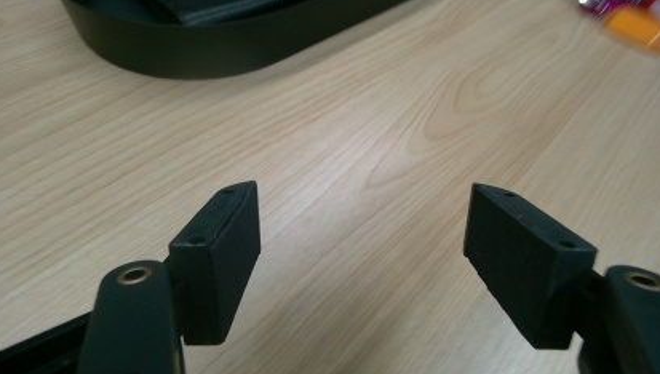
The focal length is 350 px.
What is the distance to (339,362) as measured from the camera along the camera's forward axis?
0.114 meters

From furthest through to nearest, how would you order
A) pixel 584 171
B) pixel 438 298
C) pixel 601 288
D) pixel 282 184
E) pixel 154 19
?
pixel 154 19 → pixel 584 171 → pixel 282 184 → pixel 438 298 → pixel 601 288

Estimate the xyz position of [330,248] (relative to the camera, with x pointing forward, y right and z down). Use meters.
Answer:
(0.137, 0.000, 0.024)

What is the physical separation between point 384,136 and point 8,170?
0.543 feet

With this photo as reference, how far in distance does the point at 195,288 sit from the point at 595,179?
0.191 meters

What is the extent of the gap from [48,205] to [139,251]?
1.75 inches

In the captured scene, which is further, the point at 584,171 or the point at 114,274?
the point at 584,171

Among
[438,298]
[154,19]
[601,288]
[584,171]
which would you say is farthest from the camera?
[154,19]

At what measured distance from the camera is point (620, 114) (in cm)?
20.3

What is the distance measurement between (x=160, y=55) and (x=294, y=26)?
0.235 feet

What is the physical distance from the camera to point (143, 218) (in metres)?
0.137

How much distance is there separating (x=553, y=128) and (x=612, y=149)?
0.103ft

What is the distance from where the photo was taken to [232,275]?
7.9 cm

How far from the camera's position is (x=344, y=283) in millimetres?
129

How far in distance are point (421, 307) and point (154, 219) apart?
108 millimetres

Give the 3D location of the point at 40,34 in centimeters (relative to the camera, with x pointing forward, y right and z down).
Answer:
(19.6, -16.5, -8.7)

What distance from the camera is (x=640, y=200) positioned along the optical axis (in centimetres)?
16.7

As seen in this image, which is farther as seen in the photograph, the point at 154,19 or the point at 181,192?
the point at 154,19

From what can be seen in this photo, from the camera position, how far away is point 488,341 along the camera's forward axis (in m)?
0.122

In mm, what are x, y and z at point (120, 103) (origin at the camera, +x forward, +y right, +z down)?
(172, -104, -42)

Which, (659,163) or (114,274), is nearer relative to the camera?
(114,274)

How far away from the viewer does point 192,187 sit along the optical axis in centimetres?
14.7

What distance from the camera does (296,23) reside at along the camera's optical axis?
0.190m
